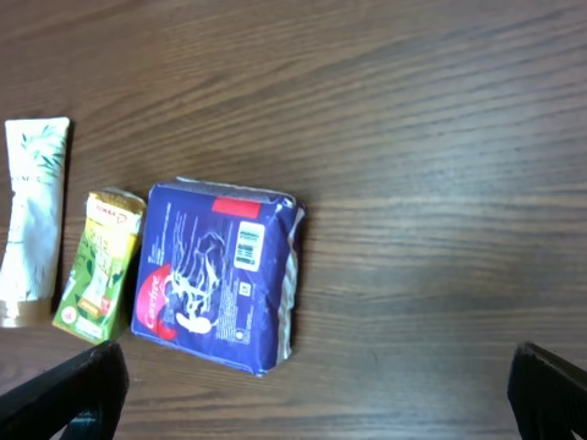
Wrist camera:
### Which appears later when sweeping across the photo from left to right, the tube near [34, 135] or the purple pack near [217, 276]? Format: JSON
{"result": "the purple pack"}

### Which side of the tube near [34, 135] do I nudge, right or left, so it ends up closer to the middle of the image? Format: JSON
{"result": "left"}

